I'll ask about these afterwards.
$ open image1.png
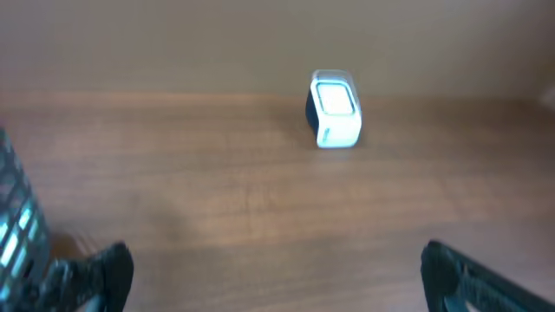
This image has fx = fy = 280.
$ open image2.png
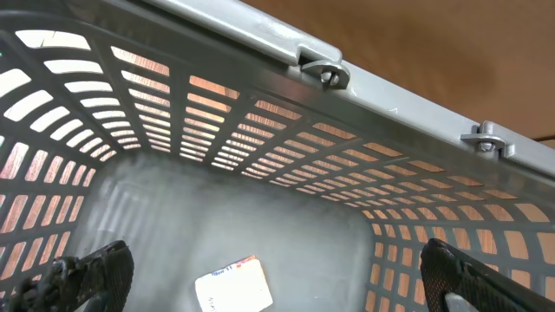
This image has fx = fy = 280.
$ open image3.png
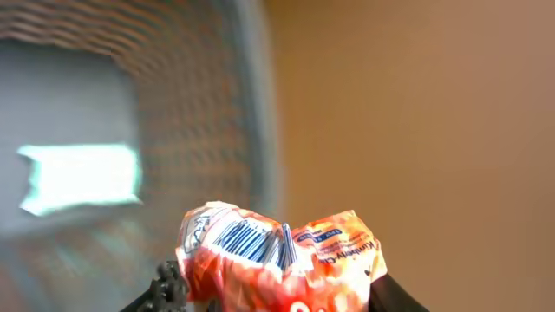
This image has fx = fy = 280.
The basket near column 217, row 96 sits 346 millimetres from the camera.
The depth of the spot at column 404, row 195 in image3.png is 472 millimetres.
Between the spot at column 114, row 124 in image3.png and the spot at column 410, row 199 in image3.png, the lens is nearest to the spot at column 114, row 124 in image3.png.
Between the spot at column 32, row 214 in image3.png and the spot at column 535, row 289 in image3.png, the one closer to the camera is the spot at column 32, row 214 in image3.png.
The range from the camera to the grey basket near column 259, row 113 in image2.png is 164 millimetres.
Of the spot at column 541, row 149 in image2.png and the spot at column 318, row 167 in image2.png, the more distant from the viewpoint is the spot at column 318, row 167 in image2.png.
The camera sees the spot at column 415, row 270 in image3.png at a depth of 483 millimetres.
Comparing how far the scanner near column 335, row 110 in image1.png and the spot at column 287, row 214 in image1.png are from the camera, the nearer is the spot at column 287, row 214 in image1.png.
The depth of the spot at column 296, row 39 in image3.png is 524 millimetres.
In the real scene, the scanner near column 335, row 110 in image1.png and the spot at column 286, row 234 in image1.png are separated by 257 millimetres, point to point.
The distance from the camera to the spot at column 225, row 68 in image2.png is 126 millimetres.
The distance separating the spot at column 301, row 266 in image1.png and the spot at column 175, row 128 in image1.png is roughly 343 millimetres.
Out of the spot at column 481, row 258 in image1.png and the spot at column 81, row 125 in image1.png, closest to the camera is the spot at column 481, row 258 in image1.png.
